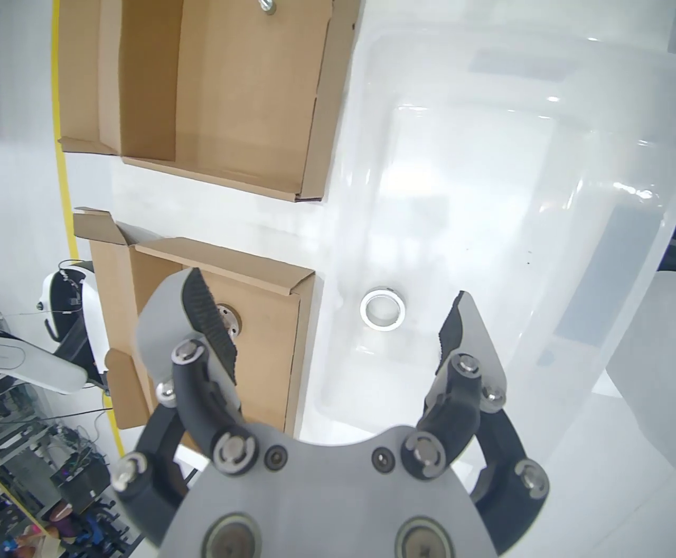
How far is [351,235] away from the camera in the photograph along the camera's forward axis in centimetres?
27.7

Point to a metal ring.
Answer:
(383, 309)

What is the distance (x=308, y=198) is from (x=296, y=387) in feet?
0.806

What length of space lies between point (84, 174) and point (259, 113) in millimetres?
1706

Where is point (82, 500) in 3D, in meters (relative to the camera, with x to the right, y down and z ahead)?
(-2.535, 2.235, 2.266)

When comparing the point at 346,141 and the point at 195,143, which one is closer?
the point at 346,141

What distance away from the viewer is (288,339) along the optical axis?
342 millimetres

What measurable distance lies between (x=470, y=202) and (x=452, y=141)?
57 millimetres

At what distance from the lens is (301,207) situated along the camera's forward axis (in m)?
0.284

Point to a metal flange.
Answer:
[226, 316]

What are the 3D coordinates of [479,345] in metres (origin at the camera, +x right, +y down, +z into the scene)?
(0.052, 0.022, 0.087)

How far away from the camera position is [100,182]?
4.240 feet

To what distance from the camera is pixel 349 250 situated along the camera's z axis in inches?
11.13

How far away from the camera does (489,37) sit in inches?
7.69

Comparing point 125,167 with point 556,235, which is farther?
point 125,167

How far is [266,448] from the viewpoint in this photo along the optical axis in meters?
0.060

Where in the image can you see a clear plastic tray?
[528, 174]

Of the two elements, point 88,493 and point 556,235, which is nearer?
point 556,235

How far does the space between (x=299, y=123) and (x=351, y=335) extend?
0.797ft

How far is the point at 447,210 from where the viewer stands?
0.241 meters
